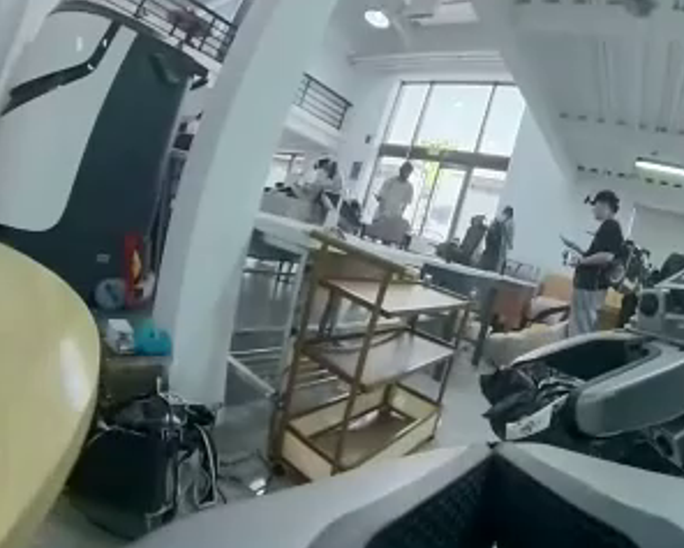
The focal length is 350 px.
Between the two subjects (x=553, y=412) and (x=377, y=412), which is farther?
(x=377, y=412)

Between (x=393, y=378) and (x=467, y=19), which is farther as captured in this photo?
(x=467, y=19)

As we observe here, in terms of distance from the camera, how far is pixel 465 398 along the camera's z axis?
198.4 centimetres

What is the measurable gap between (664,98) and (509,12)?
69.38 inches

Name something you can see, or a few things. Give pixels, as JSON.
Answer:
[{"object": "wooden shelf rack", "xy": [359, 345]}]

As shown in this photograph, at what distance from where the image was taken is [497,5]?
1947mm

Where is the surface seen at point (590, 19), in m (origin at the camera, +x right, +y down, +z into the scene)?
(1.539, -1.840, 1.663)

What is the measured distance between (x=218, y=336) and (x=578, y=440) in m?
1.297

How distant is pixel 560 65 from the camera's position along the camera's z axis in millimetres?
2492

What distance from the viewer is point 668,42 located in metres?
1.496

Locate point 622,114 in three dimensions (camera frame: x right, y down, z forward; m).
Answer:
(2.826, -1.785, 2.674)

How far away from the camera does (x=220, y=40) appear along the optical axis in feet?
20.212

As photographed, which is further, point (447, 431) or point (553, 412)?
point (447, 431)

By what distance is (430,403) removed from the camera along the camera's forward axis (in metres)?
1.467

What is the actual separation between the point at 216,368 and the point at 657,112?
4120 mm

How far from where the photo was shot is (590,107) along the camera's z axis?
2.875 meters

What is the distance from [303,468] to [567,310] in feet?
9.526

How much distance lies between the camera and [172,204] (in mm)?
1719
